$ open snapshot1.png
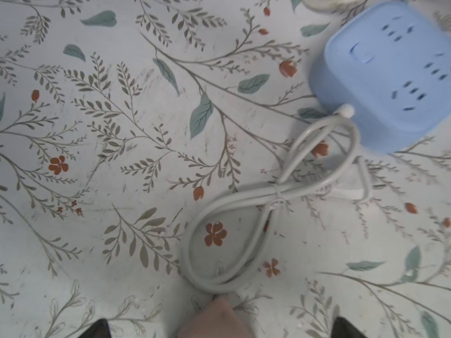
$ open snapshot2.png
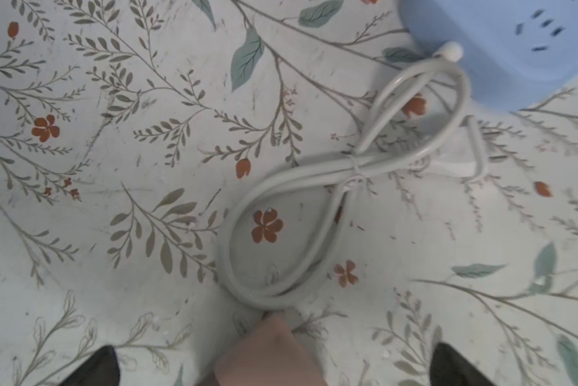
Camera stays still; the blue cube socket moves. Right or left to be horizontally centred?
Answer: left
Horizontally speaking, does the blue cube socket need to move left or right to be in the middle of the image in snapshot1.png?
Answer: left
